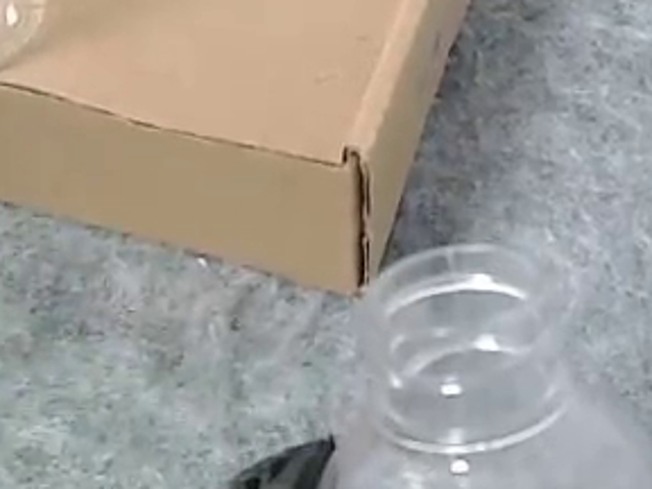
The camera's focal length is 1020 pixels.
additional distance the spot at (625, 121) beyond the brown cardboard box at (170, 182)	4.6 cm
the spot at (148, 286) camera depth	24.1 cm
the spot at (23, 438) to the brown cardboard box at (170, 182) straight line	6.2 cm
